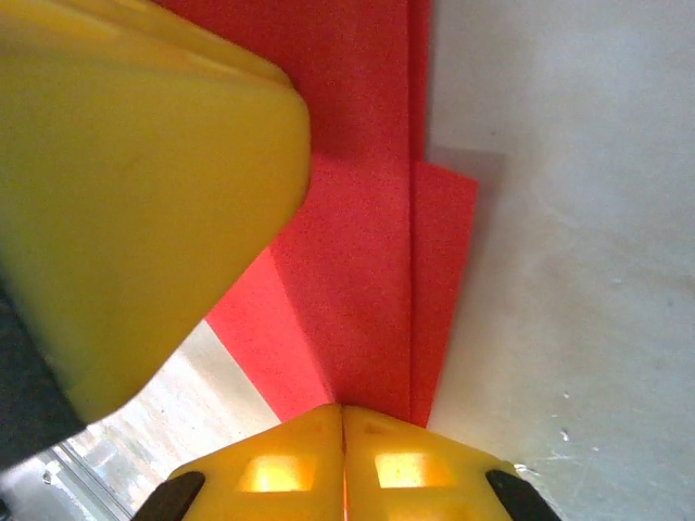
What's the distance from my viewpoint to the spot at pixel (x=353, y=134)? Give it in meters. 0.062 m
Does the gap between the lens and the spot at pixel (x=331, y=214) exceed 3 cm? yes
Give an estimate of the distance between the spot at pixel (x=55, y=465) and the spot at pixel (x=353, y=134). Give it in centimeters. 34.8 cm
